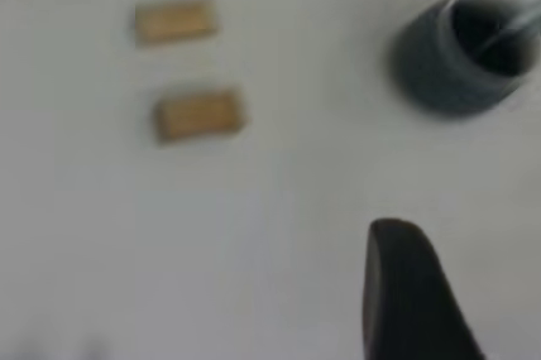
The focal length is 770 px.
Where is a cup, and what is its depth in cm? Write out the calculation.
Position in the image: (444, 75)
Endpoints: (409, 96), (514, 17)
Span in the image = sqrt((514 - 409)^2 + (96 - 17)^2) = 131 px
True span: about 10.3 cm
Distance = focal length * true span / span in the image = 770 * 10.3 / 131 = 60.5 cm
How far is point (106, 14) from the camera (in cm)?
61.0
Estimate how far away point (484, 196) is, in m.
0.617
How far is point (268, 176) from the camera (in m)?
0.588
